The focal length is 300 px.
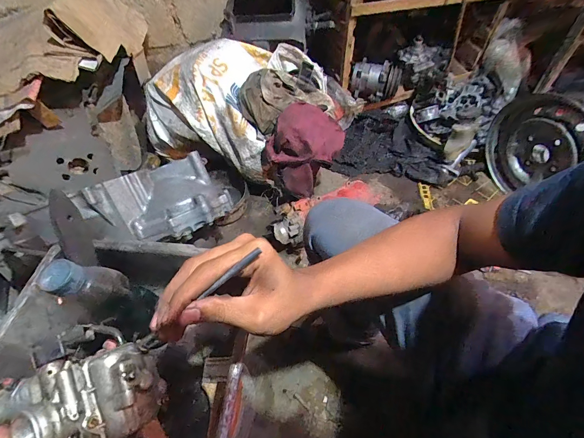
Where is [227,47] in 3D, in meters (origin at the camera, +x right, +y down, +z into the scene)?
(-0.197, -0.527, 0.930)

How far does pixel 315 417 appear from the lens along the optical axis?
71.1 centimetres

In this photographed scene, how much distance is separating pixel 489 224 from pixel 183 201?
21.28 inches

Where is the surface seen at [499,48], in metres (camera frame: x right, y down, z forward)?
(0.826, -0.677, 1.205)

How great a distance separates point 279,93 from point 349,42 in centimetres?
41.4

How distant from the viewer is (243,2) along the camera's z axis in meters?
0.995

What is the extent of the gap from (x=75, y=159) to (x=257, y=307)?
0.975 metres

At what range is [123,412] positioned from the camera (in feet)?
0.677

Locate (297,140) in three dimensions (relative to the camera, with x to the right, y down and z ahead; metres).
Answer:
(0.014, -0.214, 0.830)

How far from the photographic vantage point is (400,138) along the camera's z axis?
114.7cm

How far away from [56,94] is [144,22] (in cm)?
44.8

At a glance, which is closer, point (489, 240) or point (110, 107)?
point (489, 240)

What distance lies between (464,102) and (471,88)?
0.078 m

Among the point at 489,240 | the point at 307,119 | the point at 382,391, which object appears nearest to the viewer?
the point at 489,240

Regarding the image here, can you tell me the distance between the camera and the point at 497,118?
0.964m

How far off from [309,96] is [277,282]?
2.811 feet

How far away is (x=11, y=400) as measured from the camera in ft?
0.715

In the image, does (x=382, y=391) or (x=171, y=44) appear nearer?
(x=382, y=391)

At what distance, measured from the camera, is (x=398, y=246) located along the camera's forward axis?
1.148ft

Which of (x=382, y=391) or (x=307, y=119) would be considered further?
(x=307, y=119)

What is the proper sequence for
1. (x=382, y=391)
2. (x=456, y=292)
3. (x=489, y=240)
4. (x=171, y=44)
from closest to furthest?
(x=489, y=240) < (x=456, y=292) < (x=382, y=391) < (x=171, y=44)

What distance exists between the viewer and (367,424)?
68.7 centimetres

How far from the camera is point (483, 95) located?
117.0cm
